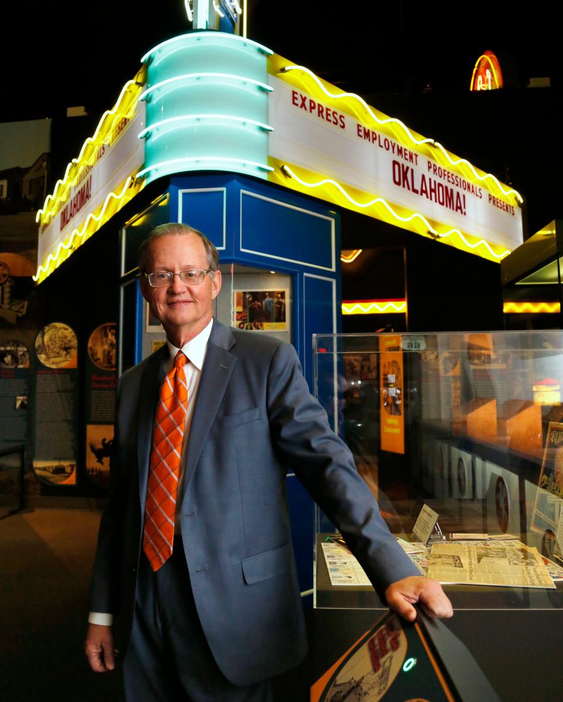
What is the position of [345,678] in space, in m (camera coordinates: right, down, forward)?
(0.11, 0.59, 0.89)

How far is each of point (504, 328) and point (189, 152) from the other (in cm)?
482

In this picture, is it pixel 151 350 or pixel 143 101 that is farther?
pixel 151 350

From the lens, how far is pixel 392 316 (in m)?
10.6

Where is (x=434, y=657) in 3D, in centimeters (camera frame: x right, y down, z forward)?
(21, 43, 69)

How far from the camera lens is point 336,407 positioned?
212cm

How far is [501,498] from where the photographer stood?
7.07 feet

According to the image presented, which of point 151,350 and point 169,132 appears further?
point 151,350

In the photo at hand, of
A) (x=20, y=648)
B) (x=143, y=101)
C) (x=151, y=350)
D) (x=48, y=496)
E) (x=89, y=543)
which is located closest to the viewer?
(x=20, y=648)

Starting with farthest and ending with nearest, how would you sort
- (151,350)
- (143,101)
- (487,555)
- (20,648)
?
(151,350) → (143,101) → (20,648) → (487,555)

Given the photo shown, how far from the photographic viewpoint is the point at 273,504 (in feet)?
4.51

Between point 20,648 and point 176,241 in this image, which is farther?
point 20,648

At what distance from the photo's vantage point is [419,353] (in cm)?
210

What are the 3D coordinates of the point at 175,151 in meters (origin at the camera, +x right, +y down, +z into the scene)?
(-0.77, -1.45, 3.63)

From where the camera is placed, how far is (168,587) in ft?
4.36

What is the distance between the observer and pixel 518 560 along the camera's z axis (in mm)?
1941

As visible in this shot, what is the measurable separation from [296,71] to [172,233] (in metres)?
3.05

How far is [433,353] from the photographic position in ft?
6.89

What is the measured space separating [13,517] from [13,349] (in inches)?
97.5

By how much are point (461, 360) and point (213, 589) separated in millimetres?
1359

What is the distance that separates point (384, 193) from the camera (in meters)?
4.65

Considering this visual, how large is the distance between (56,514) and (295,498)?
4.25 metres

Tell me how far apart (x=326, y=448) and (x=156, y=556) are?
0.53m
